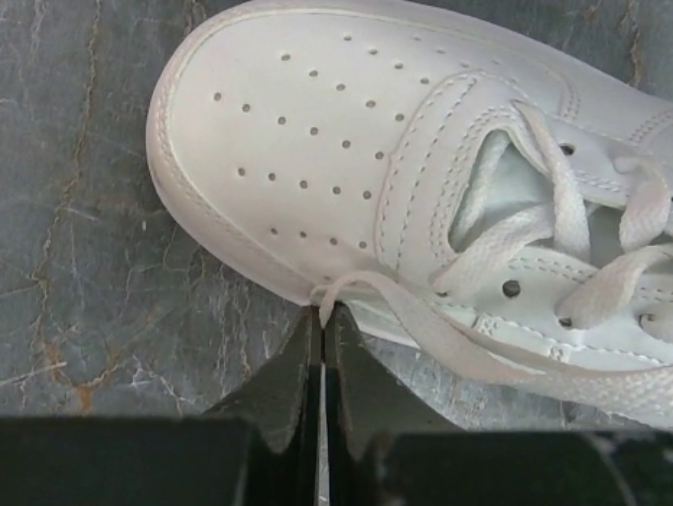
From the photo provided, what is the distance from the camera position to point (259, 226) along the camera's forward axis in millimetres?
134

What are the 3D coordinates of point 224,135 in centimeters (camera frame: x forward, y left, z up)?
(13.2, 2.6, 2.7)

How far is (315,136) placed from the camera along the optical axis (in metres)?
0.13

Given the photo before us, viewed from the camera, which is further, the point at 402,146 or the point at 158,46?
the point at 158,46

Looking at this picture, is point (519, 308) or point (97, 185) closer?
point (519, 308)

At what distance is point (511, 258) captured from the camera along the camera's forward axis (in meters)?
0.12

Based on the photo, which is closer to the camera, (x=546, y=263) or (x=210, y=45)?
(x=546, y=263)

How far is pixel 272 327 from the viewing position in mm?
190

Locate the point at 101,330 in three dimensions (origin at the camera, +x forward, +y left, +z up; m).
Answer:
(0.184, 0.077, -0.025)

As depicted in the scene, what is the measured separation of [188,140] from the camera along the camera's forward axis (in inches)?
5.24

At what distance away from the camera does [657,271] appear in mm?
111

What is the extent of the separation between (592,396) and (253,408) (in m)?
0.07

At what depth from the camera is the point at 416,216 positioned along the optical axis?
0.12m

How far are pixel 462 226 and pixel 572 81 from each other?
0.06 metres

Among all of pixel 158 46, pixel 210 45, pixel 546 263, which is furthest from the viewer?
pixel 158 46

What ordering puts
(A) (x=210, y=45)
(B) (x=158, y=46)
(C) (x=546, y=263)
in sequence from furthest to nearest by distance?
(B) (x=158, y=46), (A) (x=210, y=45), (C) (x=546, y=263)

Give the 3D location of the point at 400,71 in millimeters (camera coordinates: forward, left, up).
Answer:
(129, -15, 42)

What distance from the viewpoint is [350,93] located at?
129 millimetres

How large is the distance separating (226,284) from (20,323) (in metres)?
0.07

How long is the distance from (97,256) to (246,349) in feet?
0.19

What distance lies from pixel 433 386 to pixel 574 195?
101 millimetres

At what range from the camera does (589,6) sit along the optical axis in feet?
0.64

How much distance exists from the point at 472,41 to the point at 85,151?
0.401ft
